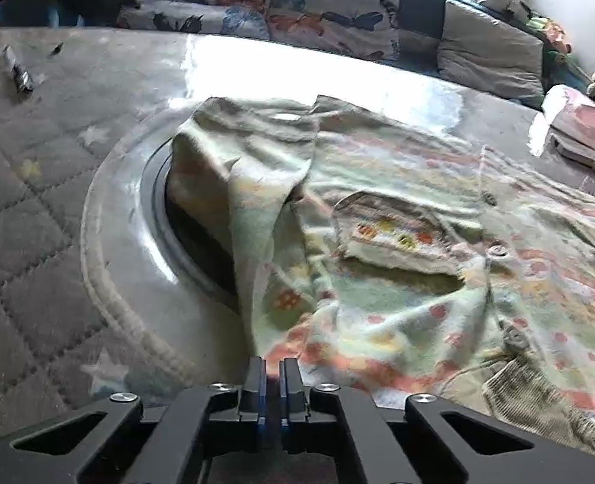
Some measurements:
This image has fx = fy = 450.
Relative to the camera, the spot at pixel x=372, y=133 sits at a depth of 0.40m.
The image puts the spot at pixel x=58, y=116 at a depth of 0.31m.
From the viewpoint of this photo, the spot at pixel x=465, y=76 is 1.83m away.
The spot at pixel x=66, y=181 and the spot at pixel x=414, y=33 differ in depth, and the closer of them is the spot at pixel x=66, y=181.
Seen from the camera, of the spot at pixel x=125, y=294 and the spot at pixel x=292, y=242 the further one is the spot at pixel x=292, y=242.
